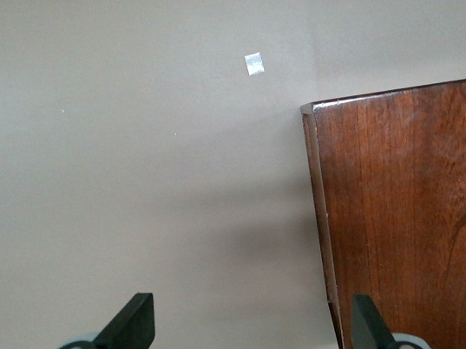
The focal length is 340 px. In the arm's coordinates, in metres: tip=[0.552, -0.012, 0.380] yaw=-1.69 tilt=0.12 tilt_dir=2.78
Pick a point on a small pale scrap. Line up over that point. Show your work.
Small pale scrap: at (255, 65)
Spot straight below the gripper: (274, 165)
Gap right in the image ≈ -0.025 m
Gap up in the image ≈ 0.156 m
Image right, in the arm's axes = (cos(yaw), sin(yaw)) = (cos(-1.69), sin(-1.69)) = (-0.119, -0.993)
Image up, in the arm's axes = (-sin(yaw), cos(yaw)) = (0.993, -0.119)
Move = gap right × image right + gap up × image up = -0.025 × (-0.119, -0.993) + 0.156 × (0.993, -0.119) = (0.158, 0.006) m
Target = tip + move = (0.552, -0.012) + (0.158, 0.006) = (0.710, -0.006) m
Distance to move = √(0.158² + 0.006²) = 0.158 m
Lined up already (within 0.02 m)? 0.158 ≥ 0.02, so no
